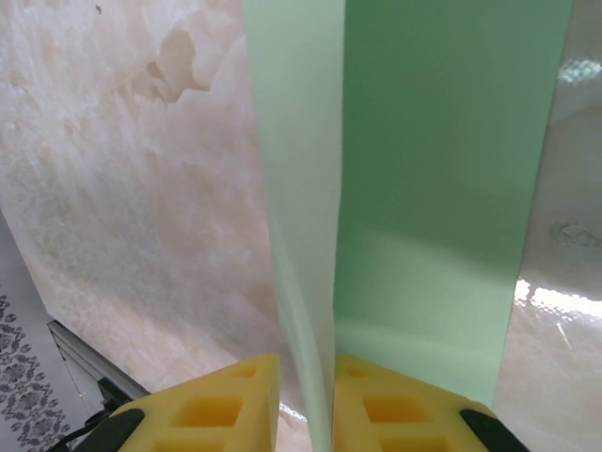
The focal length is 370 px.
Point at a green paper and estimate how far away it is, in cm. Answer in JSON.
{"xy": [450, 80], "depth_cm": 9.2}
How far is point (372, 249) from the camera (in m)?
0.12
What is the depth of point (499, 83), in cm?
8.6
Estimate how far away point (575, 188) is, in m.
0.09
